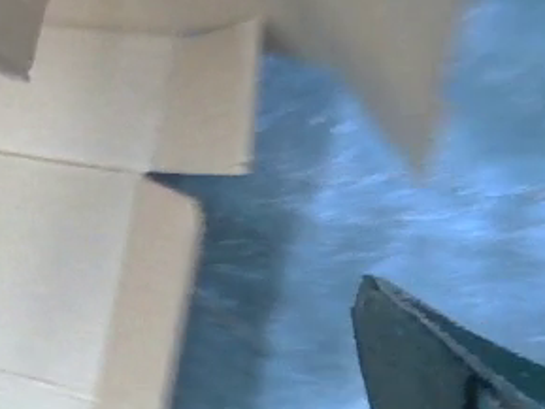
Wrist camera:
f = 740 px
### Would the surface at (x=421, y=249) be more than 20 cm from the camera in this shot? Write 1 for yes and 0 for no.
1

